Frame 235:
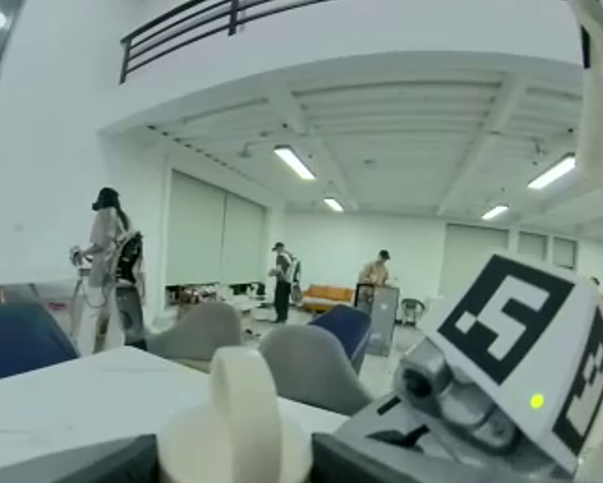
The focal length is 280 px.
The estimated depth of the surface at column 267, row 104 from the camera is 2.93 meters.
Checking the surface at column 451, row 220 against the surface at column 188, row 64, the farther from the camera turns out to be the surface at column 451, row 220.
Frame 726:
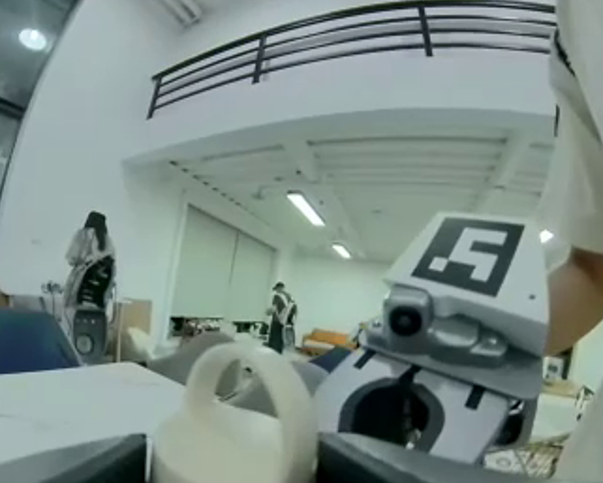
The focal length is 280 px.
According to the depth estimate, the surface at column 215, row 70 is 3.11 meters from the camera.
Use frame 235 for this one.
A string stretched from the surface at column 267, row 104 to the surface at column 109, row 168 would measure 1.94 meters.
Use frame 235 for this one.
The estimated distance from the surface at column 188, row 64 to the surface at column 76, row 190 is 1.73 meters.
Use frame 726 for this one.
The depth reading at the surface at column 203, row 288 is 4.58 meters.
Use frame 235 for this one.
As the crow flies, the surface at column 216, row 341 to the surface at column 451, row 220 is 5.56 meters.
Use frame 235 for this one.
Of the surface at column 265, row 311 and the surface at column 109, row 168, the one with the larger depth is the surface at column 265, row 311.
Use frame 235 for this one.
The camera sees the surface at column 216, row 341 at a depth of 1.09 meters.
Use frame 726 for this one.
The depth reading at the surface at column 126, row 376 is 0.49 meters.
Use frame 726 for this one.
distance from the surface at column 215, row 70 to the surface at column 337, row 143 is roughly 1.69 meters
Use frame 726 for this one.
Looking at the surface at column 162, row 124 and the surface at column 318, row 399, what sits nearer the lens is the surface at column 318, row 399.
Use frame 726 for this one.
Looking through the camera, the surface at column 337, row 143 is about 2.96 meters away.
